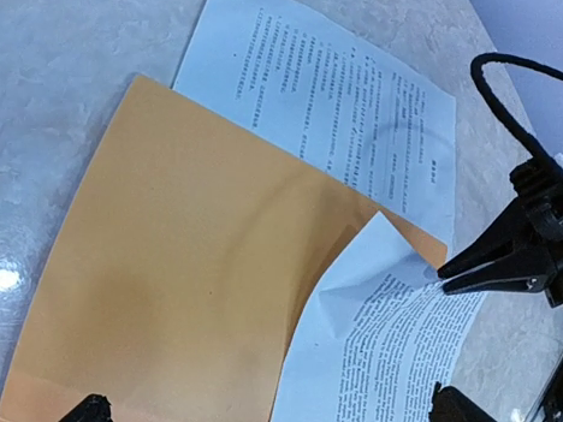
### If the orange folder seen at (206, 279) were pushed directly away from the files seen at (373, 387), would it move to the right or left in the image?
left

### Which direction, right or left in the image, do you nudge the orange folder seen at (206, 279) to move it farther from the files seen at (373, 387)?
left

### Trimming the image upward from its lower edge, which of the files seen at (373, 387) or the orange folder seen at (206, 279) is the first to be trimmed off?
the files

